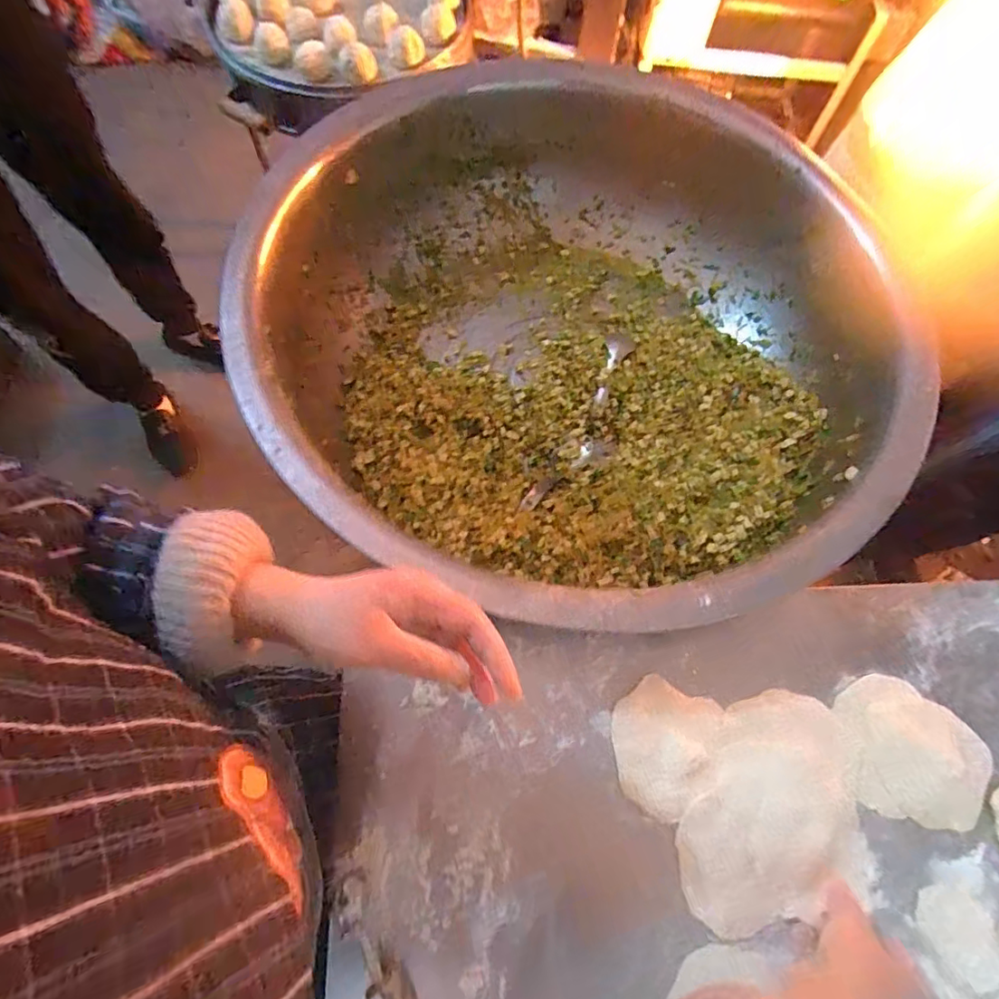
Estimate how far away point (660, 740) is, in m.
0.455
